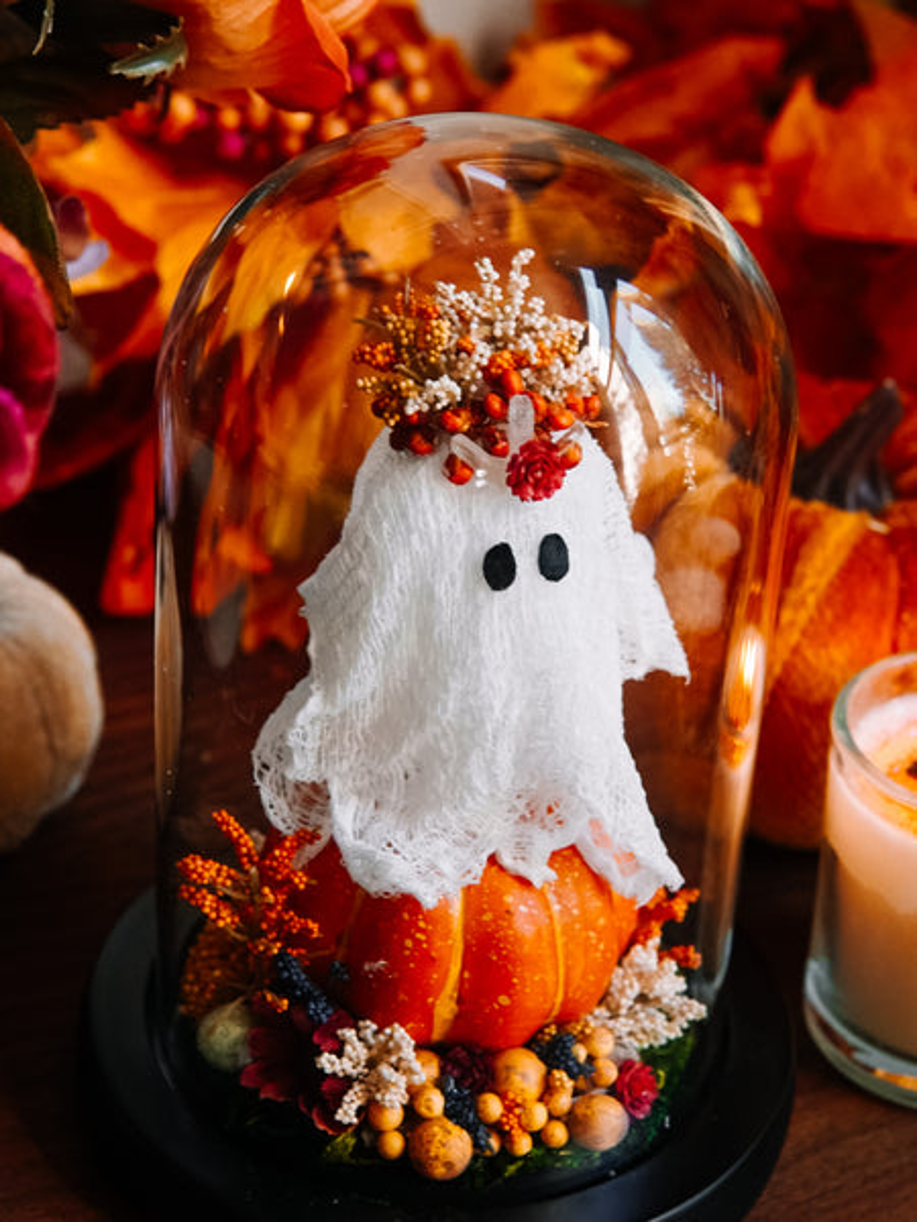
Question: Judging by the image, how wide do you think the glass cloche is? Roughly is fine.
Answer: 112 mm

Question: How long does the orange berry cluster at (506, 1108) measure from end to end? Roughly is fine.
Answer: 45 mm

Question: How far does the orange berry cluster at (506, 1108) sit from the white ghost figure at (475, 685)? Roughly is fine.
Answer: 79 mm

Question: Whats the length of the white ghost figure
Roughly is fine.
Answer: 90 mm

Question: width of the dried flower sprig at (481, 377)? Roughly is fine.
Answer: 42 mm

Question: The glass cloche length? Roughly is fine.
Answer: 208 mm

Question: Where along the depth axis is the orange berry cluster at (506, 1108), counting from the camera? Roughly is fine.
Answer: 442 mm

